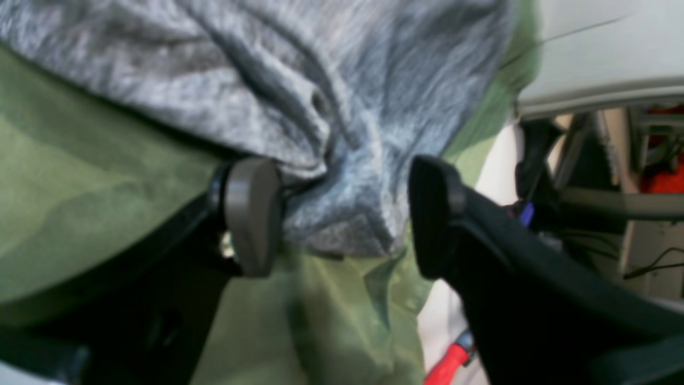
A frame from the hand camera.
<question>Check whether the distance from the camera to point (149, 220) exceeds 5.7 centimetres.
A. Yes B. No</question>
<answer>A.</answer>
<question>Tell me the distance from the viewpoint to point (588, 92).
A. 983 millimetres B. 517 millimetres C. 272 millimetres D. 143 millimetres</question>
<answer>C.</answer>
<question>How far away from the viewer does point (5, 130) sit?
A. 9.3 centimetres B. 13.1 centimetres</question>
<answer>A.</answer>
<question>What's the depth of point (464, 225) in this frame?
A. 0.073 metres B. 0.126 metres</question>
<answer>A.</answer>
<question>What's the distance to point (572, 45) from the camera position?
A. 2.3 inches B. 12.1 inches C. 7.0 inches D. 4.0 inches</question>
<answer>B.</answer>
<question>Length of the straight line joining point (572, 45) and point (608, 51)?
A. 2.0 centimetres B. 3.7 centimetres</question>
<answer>B.</answer>
